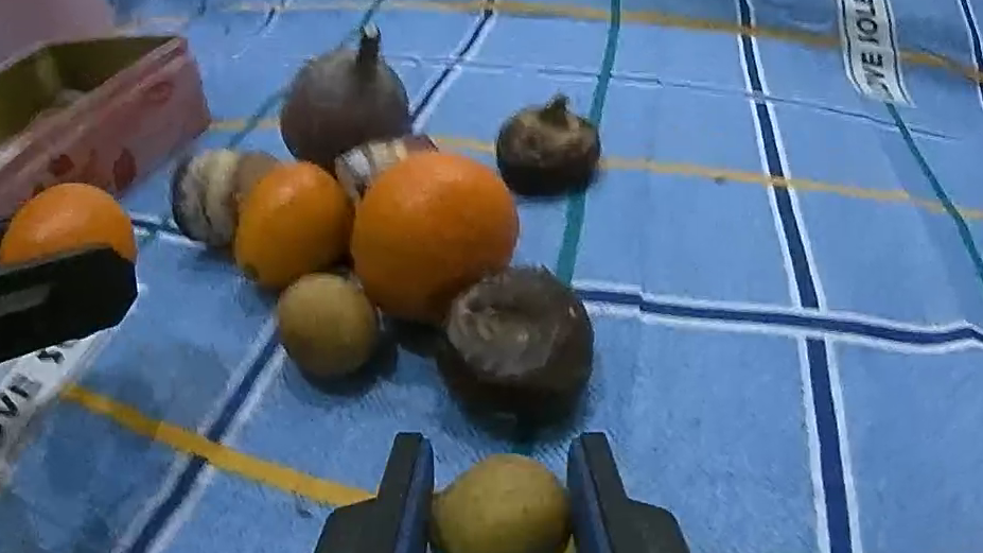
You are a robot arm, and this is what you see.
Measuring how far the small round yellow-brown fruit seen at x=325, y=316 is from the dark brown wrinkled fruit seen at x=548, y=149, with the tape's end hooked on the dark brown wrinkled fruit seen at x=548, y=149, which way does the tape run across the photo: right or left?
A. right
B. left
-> B. left
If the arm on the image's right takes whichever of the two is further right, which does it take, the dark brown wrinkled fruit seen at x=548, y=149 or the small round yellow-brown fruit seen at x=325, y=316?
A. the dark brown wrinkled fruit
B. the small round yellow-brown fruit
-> A. the dark brown wrinkled fruit
